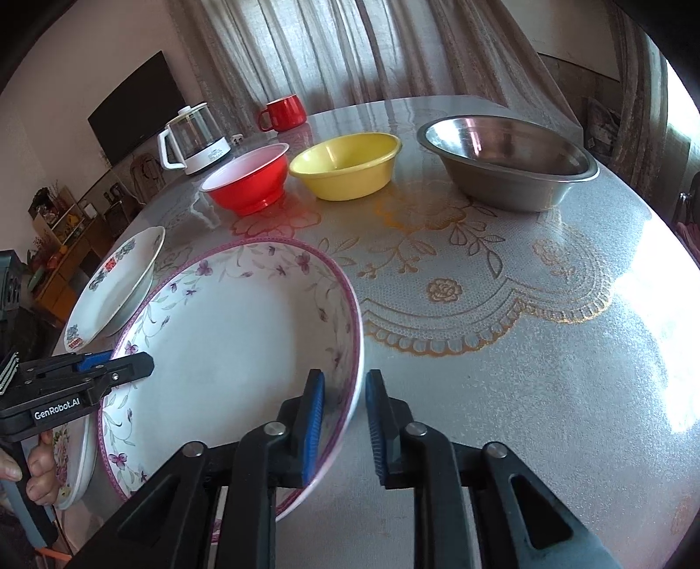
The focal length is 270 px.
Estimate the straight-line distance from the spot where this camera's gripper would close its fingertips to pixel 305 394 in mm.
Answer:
38

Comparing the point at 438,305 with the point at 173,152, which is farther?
the point at 173,152

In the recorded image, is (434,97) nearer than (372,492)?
No

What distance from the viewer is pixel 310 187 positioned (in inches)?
9.48

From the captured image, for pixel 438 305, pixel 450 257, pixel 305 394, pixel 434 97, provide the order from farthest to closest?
pixel 434 97 → pixel 450 257 → pixel 438 305 → pixel 305 394

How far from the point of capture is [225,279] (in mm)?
200

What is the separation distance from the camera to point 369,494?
0.322 ft

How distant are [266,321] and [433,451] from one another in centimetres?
13.0

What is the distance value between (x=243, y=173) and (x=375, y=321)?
28.0cm

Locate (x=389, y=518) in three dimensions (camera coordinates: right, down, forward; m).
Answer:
(0.020, 0.092, 0.089)

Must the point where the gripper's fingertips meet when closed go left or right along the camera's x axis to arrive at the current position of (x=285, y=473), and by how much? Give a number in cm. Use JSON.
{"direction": "left", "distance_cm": 1.7}

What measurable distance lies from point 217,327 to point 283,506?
0.434ft

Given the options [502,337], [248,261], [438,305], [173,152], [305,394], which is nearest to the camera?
[305,394]

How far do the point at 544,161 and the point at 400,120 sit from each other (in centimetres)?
32.3

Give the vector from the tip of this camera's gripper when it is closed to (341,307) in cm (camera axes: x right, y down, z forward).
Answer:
(-0.2, -3.6, 1.0)

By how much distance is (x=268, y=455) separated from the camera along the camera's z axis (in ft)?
0.214

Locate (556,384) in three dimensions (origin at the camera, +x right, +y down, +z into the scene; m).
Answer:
(0.110, 0.040, 0.103)

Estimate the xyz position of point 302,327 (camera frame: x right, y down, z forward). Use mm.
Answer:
(-24, 12, 156)

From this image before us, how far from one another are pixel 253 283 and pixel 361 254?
3.22 inches

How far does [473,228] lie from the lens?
0.184 meters

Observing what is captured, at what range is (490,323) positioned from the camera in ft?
0.443

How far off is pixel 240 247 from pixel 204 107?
562mm

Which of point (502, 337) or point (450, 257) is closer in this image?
point (502, 337)

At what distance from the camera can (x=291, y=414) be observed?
0.087 metres

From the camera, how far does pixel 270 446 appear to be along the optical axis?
0.224 feet

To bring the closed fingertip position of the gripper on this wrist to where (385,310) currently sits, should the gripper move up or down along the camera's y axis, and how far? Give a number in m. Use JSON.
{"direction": "up", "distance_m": 0.034}

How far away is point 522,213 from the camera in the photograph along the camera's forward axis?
183 millimetres
